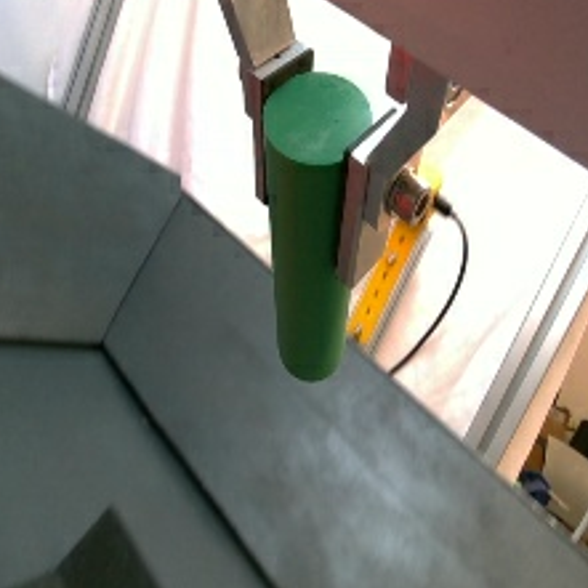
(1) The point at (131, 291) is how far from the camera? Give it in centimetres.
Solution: 51.7 cm
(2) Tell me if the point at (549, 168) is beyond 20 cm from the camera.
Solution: yep
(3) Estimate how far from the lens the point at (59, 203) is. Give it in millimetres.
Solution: 452 mm
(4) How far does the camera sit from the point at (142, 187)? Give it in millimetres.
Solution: 559 mm
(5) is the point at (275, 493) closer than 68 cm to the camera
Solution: yep
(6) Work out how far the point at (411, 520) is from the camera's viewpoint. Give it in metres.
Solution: 0.371 m
